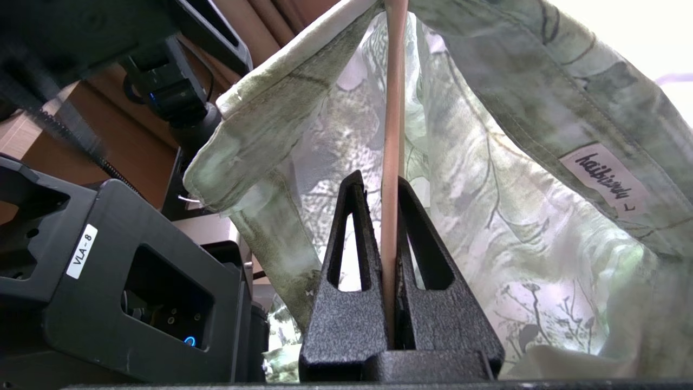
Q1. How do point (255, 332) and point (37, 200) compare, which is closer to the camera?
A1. Point (37, 200) is nearer the lens.

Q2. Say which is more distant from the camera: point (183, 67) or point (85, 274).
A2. My answer is point (183, 67).

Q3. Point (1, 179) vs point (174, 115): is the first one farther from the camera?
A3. No.

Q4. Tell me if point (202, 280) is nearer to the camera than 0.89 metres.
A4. Yes.

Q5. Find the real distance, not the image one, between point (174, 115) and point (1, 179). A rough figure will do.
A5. It comes to 0.34 metres.

